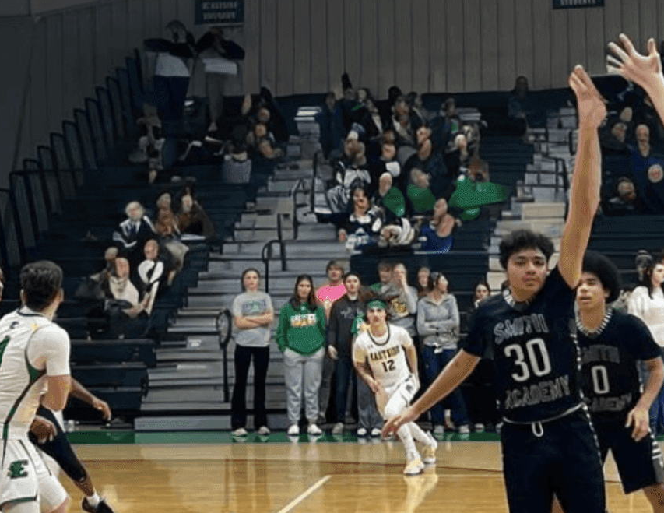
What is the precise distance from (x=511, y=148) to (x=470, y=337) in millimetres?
20037

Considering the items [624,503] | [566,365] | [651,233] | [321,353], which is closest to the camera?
[566,365]

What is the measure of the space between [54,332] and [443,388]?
175 centimetres

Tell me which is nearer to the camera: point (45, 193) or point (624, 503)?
point (624, 503)

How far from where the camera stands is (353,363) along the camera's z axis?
57.4 ft

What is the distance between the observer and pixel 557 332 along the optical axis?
638 centimetres

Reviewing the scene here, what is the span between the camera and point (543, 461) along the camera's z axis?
6.34 m

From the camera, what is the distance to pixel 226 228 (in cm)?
2449

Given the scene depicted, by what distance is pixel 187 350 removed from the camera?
2114 centimetres

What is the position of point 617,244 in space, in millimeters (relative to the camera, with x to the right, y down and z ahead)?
(3645, -153, 21202)

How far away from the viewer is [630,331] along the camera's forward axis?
8.30m

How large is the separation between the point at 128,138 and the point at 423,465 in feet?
50.8

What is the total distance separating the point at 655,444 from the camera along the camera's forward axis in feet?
27.0

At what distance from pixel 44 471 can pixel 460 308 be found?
11.9 metres

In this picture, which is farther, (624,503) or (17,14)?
(17,14)

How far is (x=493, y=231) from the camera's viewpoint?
2248 cm

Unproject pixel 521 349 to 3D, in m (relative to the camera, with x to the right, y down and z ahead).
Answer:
(0.72, 0.35, 6.37)

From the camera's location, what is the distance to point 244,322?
720 inches

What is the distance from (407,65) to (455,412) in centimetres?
1313

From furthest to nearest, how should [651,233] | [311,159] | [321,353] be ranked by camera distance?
[311,159] → [651,233] → [321,353]

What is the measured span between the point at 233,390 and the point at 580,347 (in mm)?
11771

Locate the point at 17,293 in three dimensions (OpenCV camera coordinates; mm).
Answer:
(-4457, 517, 23419)

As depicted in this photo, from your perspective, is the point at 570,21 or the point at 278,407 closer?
the point at 278,407
